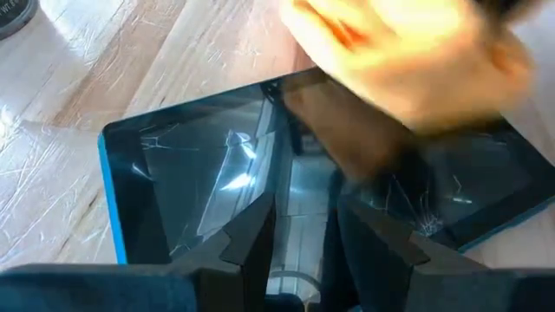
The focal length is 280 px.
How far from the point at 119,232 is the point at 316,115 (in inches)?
4.22

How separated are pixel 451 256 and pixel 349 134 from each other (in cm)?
9.2

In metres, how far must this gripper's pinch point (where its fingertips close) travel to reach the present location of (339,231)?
0.023

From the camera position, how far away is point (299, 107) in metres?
0.150

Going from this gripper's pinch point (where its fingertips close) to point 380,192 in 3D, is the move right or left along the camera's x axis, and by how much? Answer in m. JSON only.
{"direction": "right", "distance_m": 0.038}

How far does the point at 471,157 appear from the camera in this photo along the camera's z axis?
0.473 feet

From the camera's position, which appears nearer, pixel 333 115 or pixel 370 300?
pixel 370 300

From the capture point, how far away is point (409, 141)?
5.81 inches

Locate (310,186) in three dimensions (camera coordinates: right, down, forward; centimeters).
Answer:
(1.5, 1.3, 13.1)

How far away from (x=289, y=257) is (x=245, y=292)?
0.055 meters

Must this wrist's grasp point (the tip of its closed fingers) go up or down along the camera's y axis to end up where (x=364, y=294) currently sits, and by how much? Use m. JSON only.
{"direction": "down", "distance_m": 0.021}

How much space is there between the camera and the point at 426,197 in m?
0.133

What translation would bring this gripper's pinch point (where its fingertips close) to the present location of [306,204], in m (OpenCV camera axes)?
(0.002, 0.002, 0.017)

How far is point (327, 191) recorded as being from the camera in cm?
13.1

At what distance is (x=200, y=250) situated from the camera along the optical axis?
0.064m

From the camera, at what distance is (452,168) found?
0.141 meters

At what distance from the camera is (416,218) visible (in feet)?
0.415

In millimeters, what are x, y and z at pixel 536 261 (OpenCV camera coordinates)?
(107, 43, 116)

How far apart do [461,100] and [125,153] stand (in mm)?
168

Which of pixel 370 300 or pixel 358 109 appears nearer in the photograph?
pixel 370 300

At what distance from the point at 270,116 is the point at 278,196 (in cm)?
4.4

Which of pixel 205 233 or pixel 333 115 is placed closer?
pixel 205 233

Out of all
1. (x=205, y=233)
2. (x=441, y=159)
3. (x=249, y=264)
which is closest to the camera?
(x=249, y=264)

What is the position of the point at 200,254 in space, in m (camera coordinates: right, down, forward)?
(-0.017, 0.021, 0.062)

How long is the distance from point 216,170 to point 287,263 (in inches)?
2.07

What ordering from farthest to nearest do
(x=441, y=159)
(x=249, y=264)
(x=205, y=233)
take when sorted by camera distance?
1. (x=441, y=159)
2. (x=205, y=233)
3. (x=249, y=264)

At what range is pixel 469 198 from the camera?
0.133m
